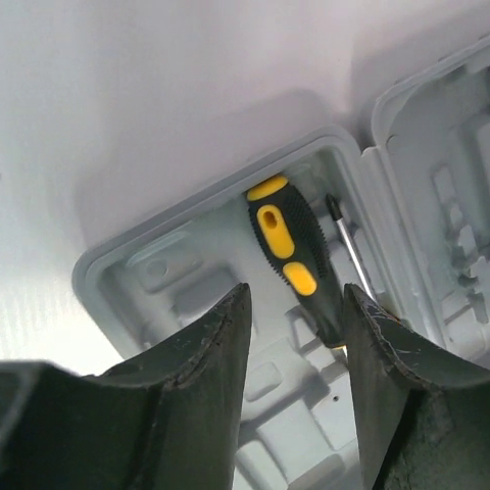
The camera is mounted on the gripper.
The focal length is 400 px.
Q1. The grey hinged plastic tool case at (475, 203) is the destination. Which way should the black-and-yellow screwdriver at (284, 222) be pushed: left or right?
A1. Right.

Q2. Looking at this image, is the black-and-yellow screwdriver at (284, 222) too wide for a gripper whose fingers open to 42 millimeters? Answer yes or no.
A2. No.

